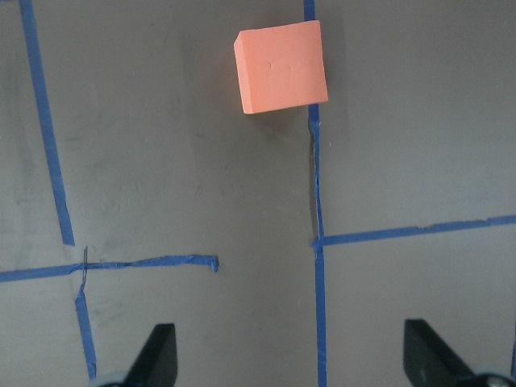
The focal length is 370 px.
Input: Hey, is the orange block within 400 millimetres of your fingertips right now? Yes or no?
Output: Yes
